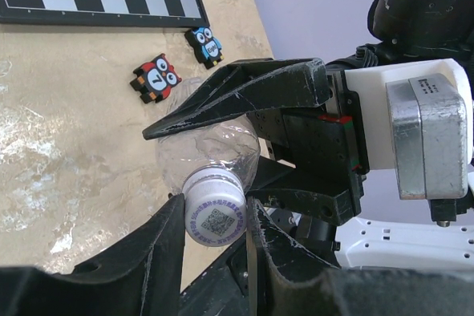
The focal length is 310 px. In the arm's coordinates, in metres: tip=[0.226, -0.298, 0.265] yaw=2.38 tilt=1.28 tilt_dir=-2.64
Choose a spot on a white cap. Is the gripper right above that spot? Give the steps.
White cap: at (215, 218)
Where the gripper would land: (42, 227)
Gap right in the picture ≈ -0.006 m (as if seen from straight overhead; perspective puts the point's pixel right of the landing spot)
Gap up in the picture ≈ -0.008 m (as if seen from straight overhead; perspective puts the point's pixel above the landing spot)
Picture right, in the arm's axes = (cos(yaw), sin(yaw)) = (cos(2.38), sin(2.38)) = (-0.724, 0.690)
Picture up, in the arm's axes = (-sin(yaw), cos(yaw)) = (-0.690, -0.724)
Move = gap right * picture right + gap up * picture up = -0.006 * (-0.724, 0.690) + (-0.008) * (-0.690, -0.724) = (0.010, 0.002) m
Goal = tip + move = (0.226, -0.298) + (0.010, 0.002) = (0.236, -0.296) m
Distance to move = sqrt(0.010^2 + 0.002^2) = 0.010 m
Lined up (within 0.02 m)? 0.010 < 0.02, so yes
